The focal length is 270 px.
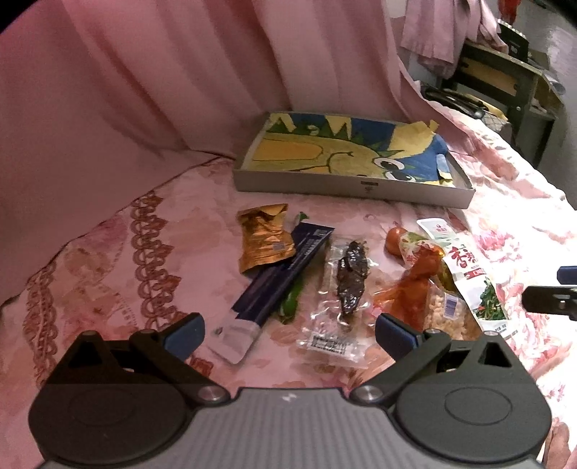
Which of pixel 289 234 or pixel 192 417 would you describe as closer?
pixel 192 417

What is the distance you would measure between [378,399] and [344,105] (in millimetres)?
574

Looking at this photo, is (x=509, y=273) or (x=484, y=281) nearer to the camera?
(x=484, y=281)

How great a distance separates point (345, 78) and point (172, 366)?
1.873 ft

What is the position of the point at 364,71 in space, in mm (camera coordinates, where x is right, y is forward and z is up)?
(151, 445, 367)

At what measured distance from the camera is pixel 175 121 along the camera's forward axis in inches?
15.43

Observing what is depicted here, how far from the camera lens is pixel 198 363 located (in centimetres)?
20.7

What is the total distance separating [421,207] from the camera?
34.7 cm

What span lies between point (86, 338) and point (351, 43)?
1.928ft

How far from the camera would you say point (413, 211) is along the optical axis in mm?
342

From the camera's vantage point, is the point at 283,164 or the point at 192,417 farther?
the point at 283,164

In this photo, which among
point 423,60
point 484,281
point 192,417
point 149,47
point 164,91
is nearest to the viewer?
point 192,417

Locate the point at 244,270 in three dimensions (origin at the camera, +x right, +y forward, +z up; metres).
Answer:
(-0.046, 0.266, -0.020)

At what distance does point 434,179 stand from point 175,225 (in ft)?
1.317

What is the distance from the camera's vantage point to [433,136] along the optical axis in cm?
45.1

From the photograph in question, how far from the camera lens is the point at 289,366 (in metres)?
0.208

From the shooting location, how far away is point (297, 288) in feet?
0.835

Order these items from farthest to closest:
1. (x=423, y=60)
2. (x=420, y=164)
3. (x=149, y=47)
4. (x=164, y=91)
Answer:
1. (x=423, y=60)
2. (x=420, y=164)
3. (x=164, y=91)
4. (x=149, y=47)

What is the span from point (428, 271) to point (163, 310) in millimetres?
257

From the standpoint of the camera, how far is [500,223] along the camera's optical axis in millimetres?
340

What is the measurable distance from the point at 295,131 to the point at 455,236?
14.88 inches

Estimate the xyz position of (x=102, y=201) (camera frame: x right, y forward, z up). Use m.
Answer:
(-0.280, 0.322, 0.072)

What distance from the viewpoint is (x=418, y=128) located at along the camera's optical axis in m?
0.471
